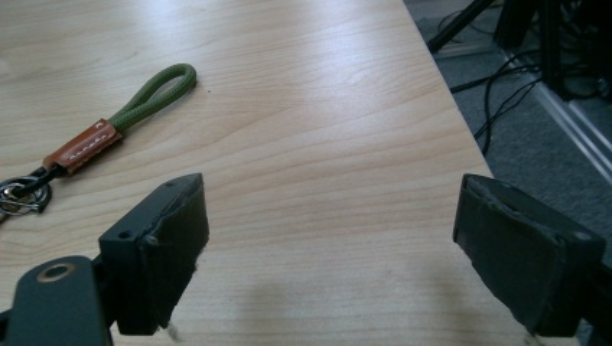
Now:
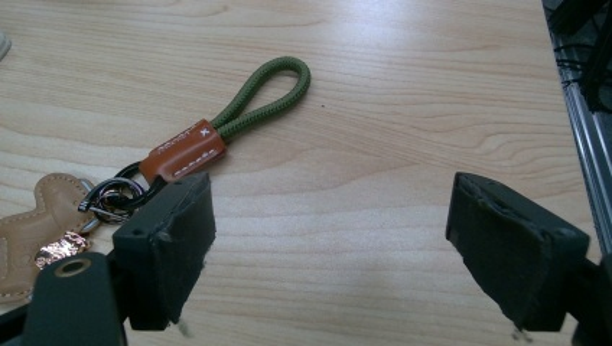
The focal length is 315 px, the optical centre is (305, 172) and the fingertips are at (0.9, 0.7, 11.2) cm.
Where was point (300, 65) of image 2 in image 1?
[186, 67]
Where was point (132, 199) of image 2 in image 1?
[34, 187]
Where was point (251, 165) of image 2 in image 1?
[145, 144]
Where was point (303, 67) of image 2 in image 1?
[188, 68]
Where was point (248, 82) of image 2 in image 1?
[143, 88]
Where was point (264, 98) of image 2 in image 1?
[154, 95]
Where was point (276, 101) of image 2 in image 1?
[163, 95]
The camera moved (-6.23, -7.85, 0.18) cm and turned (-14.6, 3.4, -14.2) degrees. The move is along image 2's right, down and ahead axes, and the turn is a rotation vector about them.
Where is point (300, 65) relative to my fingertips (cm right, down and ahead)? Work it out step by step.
In image 1: (186, 67)
Lens distortion: small
Without the rotation = (186, 67) rotated by (14.6, -3.4, 14.2) degrees = (191, -71)
Shift in y = -71 - 65 = -136 px
Pixels from centre = -71 - 172 = -243 px
Depth = (focal length * move down - pixels from centre * move ahead) / shift = (315 * (-7.85) - (-243) * 0.18) / (-136) = (-2472.75 - (-43.74)) / (-136) = -2429.01 / (-136) = 17.9 cm
Right of the camera = (x - centre x) * depth / focal length = (300 - 305) * 17.9 / 315 = -0.3 cm
Down from the camera = (y - centre y) * depth / focal length = (65 - 172) * 17.9 / 315 = -6.1 cm
Offset = (right, down, depth) - fingertips = (-0.3, -6.1, 17.9) - (0.9, 0.7, 11.2) = (-1.2, -6.8, 6.7) cm
Between the fingers? no
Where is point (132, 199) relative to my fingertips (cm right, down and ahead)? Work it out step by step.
In image 1: (34, 187)
Lens distortion: small
Without the rotation = (34, 187) rotated by (14.6, -3.4, 14.2) degrees = (0, 27)
Shift in y = 27 - 199 = -172 px
Pixels from centre = 27 - 172 = -145 px
Depth = (focal length * move down - pixels from centre * move ahead) / shift = (315 * (-7.85) - (-145) * 0.18) / (-172) = (-2472.75 - (-26.1)) / (-172) = -2446.65 / (-172) = 14.2 cm
Right of the camera = (x - centre x) * depth / focal length = (132 - 305) * 14.2 / 315 = -7.8 cm
Down from the camera = (y - centre y) * depth / focal length = (199 - 172) * 14.2 / 315 = 1.2 cm
Offset = (right, down, depth) - fingertips = (-7.8, 1.2, 14.2) - (0.9, 0.7, 11.2) = (-8.7, 0.5, 3.0) cm
Between the fingers? no
